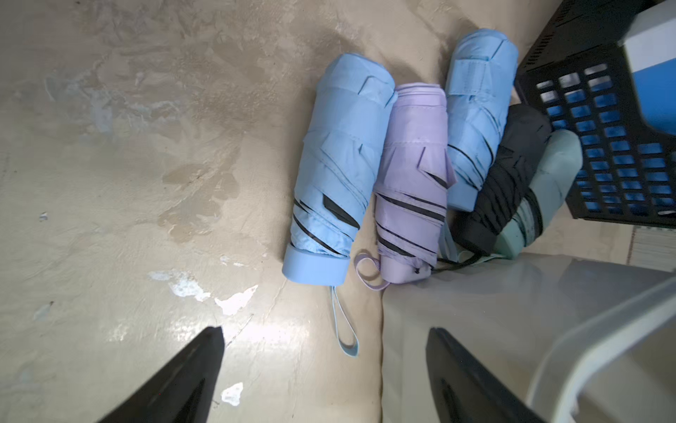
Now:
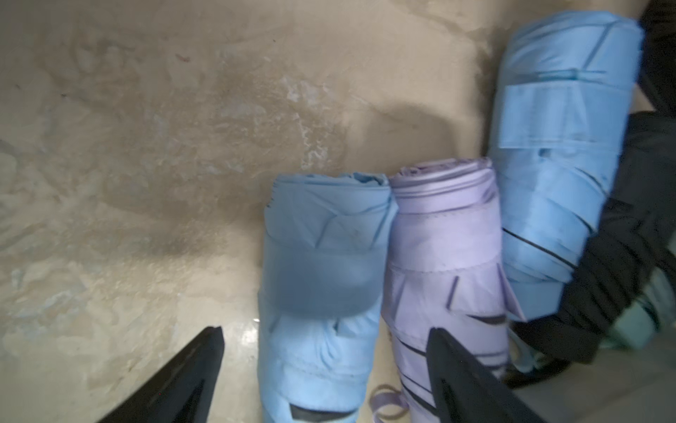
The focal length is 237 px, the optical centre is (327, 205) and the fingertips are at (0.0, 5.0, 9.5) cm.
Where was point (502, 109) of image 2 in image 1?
[452, 73]
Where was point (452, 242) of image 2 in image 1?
[424, 125]
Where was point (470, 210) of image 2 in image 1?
[435, 108]
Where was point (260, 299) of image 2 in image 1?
[306, 139]
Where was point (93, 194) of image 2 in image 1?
[206, 41]
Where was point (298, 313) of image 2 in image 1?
[339, 133]
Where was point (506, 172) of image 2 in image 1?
[451, 110]
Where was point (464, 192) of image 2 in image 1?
[433, 97]
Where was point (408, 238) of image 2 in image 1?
[399, 121]
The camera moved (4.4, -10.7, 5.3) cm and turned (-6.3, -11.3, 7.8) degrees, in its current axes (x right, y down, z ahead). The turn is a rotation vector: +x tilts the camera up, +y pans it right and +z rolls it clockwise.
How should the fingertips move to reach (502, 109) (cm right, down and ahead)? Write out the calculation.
In image 1: (452, 73)
Lens distortion: small
Without the rotation = (452, 73) rotated by (6.3, 11.3, -7.8) degrees = (507, -9)
Parallax in y = -9 − 109 = -118 px
Pixels from centre = -9 − 205 = -214 px
Depth = (focal length × move down − pixels from centre × move ahead) ÷ parallax = (237 × (-10.7) − (-214) × 5.3) ÷ (-118) = (-2535.9 − (-1134.2)) ÷ (-118) = -1401.7 ÷ (-118) = 11.9 cm
Right of the camera ≈ 8.9 cm
Down from the camera ≈ -4.5 cm
From the fingertips = (right, down, depth) − fingertips = (8.9, -4.5, 11.9) − (0.0, 5.0, 9.5) = (8.9, -9.5, 2.4) cm
Between the fingers? no
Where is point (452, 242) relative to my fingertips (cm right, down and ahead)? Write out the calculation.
In image 1: (424, 125)
Lens distortion: small
Without the rotation = (424, 125) rotated by (6.3, 11.3, -7.8) degrees = (475, 66)
Parallax in y = 66 − 242 = -176 px
Pixels from centre = 66 − 205 = -139 px
Depth = (focal length × move down − pixels from centre × move ahead) ÷ parallax = (237 × (-10.7) − (-139) × 5.3) ÷ (-176) = (-2535.9 − (-736.7)) ÷ (-176) = -1799.2 ÷ (-176) = 10.2 cm
Right of the camera = (x − centre x) × depth ÷ focal length = (452 − 327) × 10.2 ÷ 237 = 5.4 cm
Down from the camera = (y − centre y) × depth ÷ focal length = (242 − 205) × 10.2 ÷ 237 = 1.6 cm
From the fingertips = (right, down, depth) − fingertips = (5.4, 1.6, 10.2) − (0.0, 5.0, 9.5) = (5.4, -3.4, 0.7) cm
Between the fingers? no
